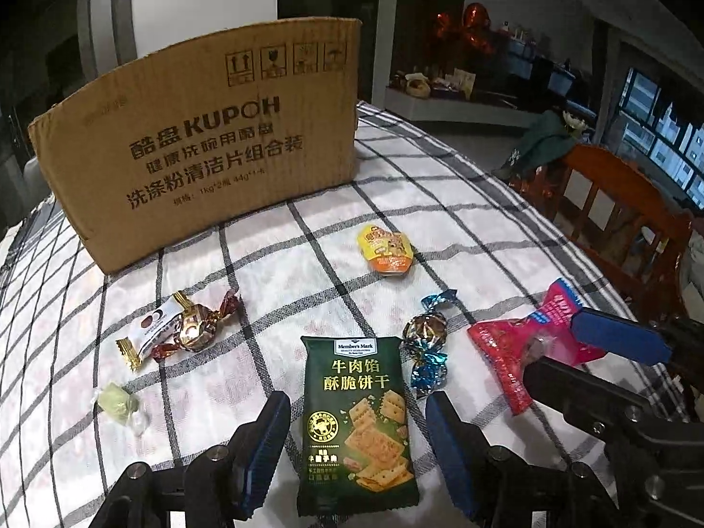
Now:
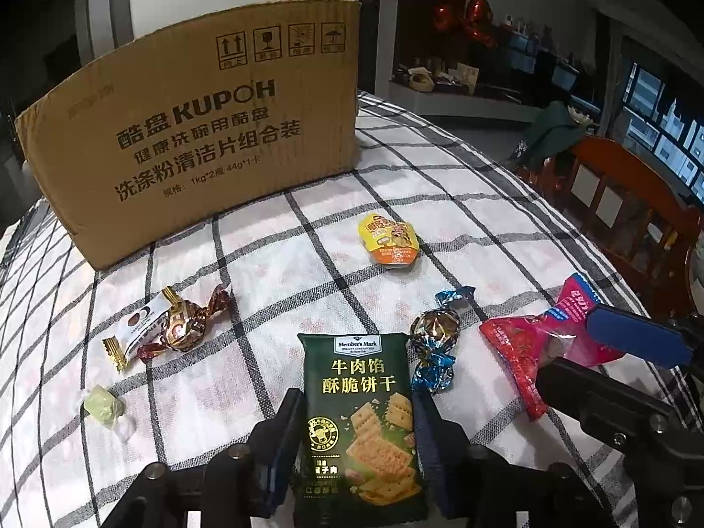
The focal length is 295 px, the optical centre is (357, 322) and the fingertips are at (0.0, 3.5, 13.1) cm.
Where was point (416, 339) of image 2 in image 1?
[409, 343]
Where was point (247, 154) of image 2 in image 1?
[253, 166]
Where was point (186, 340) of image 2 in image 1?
[198, 341]
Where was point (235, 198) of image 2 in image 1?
[240, 208]
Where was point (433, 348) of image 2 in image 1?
[426, 349]
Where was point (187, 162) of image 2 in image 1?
[196, 173]
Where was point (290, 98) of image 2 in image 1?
[294, 114]
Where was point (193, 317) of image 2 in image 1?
[205, 320]
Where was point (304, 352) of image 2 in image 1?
[307, 353]
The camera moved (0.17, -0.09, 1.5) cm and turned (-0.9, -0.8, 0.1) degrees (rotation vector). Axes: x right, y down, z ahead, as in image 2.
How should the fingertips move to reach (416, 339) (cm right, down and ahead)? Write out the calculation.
Same point in image 1: (409, 343)
Lens distortion: small
Corrected for the turn = (409, 343) rotated by (0.9, 0.8, -0.1) degrees = (413, 338)
Shift in x = 413 - 416 = -3 px, too small to triangulate
Depth ≈ 13.4 cm
Right of the camera = (x - centre x) × depth / focal length = (416 - 357) × 13.4 / 295 = 2.7 cm
Down from the camera = (y - centre y) × depth / focal length = (339 - 322) × 13.4 / 295 = 0.8 cm
From the fingertips = (right, down, depth) - fingertips = (2.7, 0.8, 13.4) - (0.0, 3.5, 13.1) = (2.7, -2.7, 0.3) cm
Between the fingers? no
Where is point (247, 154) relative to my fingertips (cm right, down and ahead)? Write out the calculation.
Same point in image 1: (253, 166)
Lens distortion: too large to triangulate
Depth ≈ 16.8 cm
Right of the camera ≈ -7.5 cm
Down from the camera ≈ -11.6 cm
From the fingertips = (right, down, depth) - fingertips = (-7.5, -11.6, 16.8) - (0.0, 3.5, 13.1) = (-7.5, -15.1, 3.7) cm
Between the fingers? no
